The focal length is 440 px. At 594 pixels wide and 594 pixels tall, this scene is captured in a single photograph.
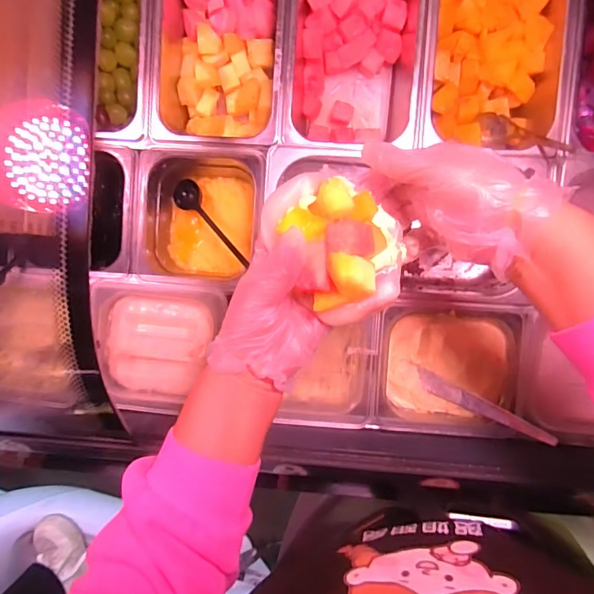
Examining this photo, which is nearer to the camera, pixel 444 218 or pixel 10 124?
pixel 444 218

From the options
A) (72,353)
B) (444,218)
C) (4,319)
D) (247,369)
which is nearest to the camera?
(444,218)

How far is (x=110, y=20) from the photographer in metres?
0.596

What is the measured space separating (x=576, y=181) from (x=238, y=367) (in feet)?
1.429

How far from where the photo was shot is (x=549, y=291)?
29.3 centimetres

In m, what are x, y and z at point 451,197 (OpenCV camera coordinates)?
(0.104, -0.067, 0.297)

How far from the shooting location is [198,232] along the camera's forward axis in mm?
615

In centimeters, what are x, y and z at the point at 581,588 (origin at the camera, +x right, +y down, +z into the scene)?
(16.8, 17.2, 26.1)

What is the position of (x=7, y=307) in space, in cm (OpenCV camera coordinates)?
(-39.2, 1.4, 59.8)

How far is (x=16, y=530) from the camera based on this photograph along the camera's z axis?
3.400 ft

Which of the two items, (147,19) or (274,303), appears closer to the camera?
(274,303)

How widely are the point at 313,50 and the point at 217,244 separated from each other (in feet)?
0.913

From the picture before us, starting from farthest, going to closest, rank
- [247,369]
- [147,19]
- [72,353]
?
1. [147,19]
2. [72,353]
3. [247,369]

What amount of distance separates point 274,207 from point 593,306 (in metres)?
0.225

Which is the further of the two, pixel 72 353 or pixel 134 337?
pixel 134 337

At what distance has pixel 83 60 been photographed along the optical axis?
394 mm

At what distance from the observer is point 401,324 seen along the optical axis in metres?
0.554

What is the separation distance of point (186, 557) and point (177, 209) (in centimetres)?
44.3

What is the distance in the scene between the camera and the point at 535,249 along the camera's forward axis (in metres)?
0.286

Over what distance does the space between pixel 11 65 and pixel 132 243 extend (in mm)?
215

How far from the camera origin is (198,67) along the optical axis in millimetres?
575

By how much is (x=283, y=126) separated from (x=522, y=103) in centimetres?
30.6

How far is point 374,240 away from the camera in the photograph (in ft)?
1.059
